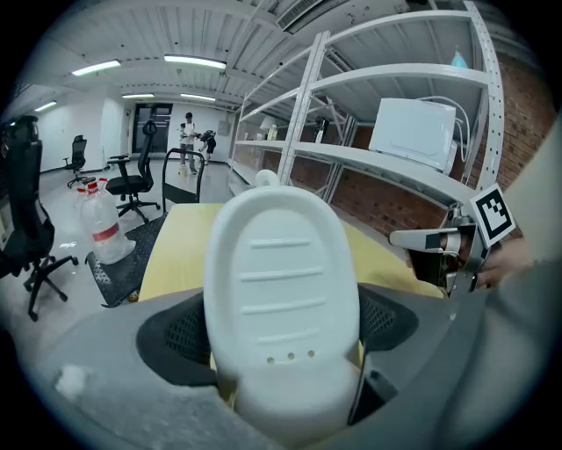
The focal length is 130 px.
Comparing the surface at (365, 145) and the surface at (175, 279), the smaller distance from the camera belongs to the surface at (175, 279).
Along the camera's viewing axis, the surface at (302, 172) is 166.2 cm out.
The surface at (241, 190) and the surface at (340, 141) differ in depth, and the closer of them is the surface at (340, 141).
